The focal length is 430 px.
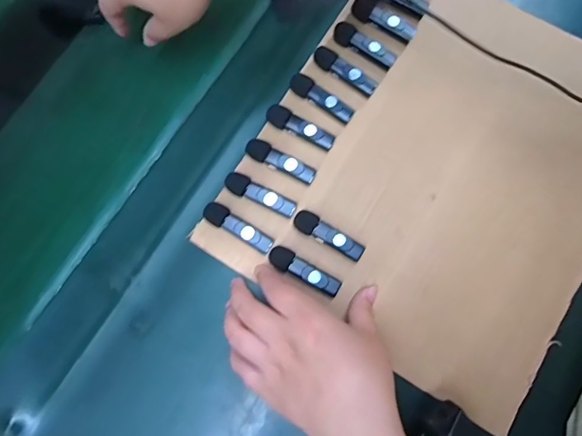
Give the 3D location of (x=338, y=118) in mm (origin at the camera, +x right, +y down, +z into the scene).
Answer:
(43, -90, 394)

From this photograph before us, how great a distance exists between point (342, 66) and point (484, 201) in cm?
17.5

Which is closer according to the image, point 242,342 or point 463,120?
point 242,342

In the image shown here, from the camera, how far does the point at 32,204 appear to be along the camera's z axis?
16.17 inches

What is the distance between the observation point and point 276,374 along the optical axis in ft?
1.008

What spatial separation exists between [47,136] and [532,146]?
45.2cm

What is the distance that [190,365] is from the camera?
0.363 m

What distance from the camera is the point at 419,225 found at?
379 mm

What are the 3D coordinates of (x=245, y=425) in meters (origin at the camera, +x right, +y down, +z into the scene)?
(-0.037, 0.167, 0.351)

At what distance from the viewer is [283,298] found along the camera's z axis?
1.076ft

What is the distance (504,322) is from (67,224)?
39.4cm

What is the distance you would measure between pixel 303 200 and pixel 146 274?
0.151 metres

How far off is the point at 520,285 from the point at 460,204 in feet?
0.270

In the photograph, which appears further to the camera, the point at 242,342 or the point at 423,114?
the point at 423,114

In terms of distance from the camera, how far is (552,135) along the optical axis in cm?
37.7

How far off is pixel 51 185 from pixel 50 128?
5.9cm

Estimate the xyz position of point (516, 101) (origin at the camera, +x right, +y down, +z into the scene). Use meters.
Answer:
(0.196, -0.101, 0.377)

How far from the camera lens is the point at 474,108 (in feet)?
1.256

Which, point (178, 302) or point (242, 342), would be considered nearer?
point (242, 342)

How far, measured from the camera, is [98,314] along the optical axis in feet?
1.232

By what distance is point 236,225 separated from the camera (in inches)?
14.57
